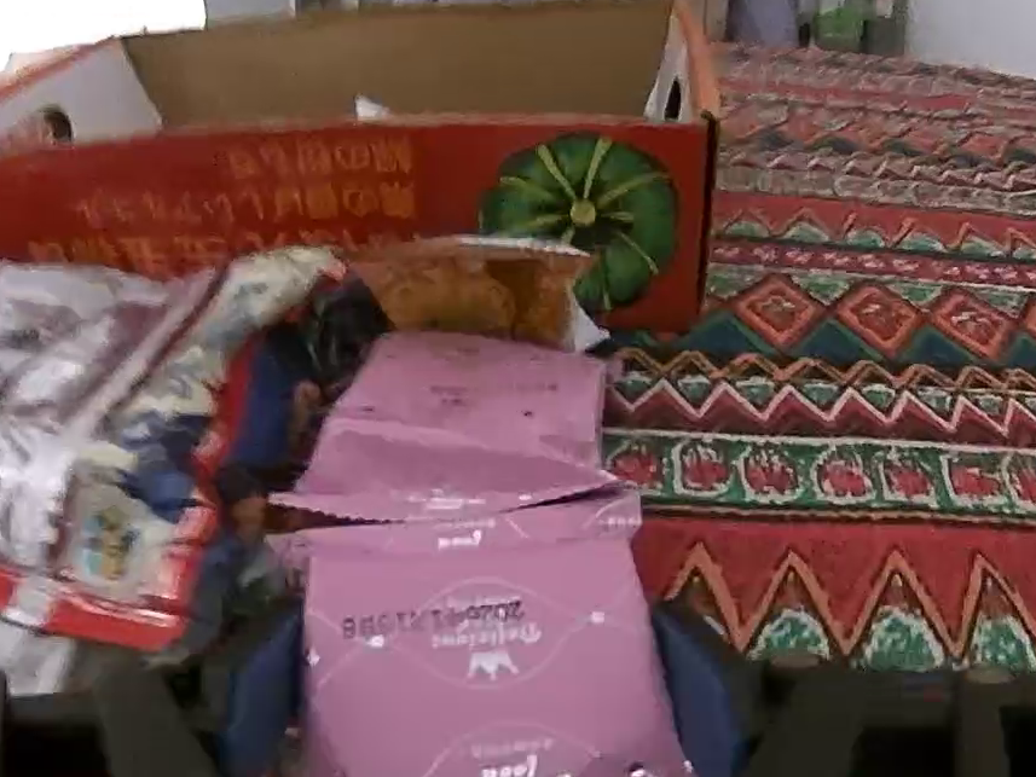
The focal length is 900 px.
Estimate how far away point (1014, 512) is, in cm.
19.6
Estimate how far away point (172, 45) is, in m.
0.466
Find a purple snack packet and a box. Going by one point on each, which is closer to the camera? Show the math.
Purple snack packet: at (449, 424), depth: about 17.3 cm
Box: at (555, 119), depth: about 24.3 cm
Depths: 17.3 < 24.3
Closer to the camera: purple snack packet
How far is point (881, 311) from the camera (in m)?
0.282
